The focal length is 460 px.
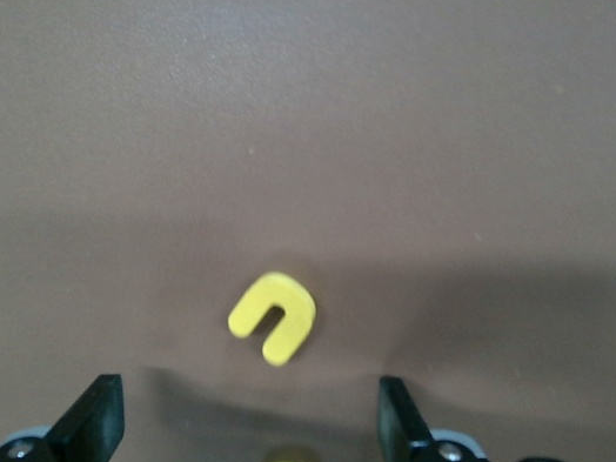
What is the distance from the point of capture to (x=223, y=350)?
0.157m

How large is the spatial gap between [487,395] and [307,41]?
0.408ft

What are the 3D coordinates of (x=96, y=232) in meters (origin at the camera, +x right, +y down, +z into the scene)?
(-0.075, 0.000, 0.158)

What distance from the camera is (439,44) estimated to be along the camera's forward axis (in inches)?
5.33

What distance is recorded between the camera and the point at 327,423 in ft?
0.507

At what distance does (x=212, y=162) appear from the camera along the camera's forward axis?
150mm

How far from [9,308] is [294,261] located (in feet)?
0.369

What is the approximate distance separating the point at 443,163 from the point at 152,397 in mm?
129

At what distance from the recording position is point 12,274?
0.543 feet

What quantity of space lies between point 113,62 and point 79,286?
8.0 centimetres

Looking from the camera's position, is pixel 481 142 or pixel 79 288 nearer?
pixel 481 142

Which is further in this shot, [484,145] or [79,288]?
[79,288]

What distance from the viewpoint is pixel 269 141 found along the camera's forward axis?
0.146 m

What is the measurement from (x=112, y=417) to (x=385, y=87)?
132mm

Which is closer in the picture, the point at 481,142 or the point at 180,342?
the point at 481,142

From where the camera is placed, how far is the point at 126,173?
15.4cm

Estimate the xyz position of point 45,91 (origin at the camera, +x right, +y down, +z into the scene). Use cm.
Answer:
(-9.3, -5.0, 15.5)

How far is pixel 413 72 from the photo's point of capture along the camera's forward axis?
0.137 meters

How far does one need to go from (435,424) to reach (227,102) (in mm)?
124

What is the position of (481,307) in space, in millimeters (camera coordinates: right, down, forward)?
(53, 24, 143)

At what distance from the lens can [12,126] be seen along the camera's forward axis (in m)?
0.158
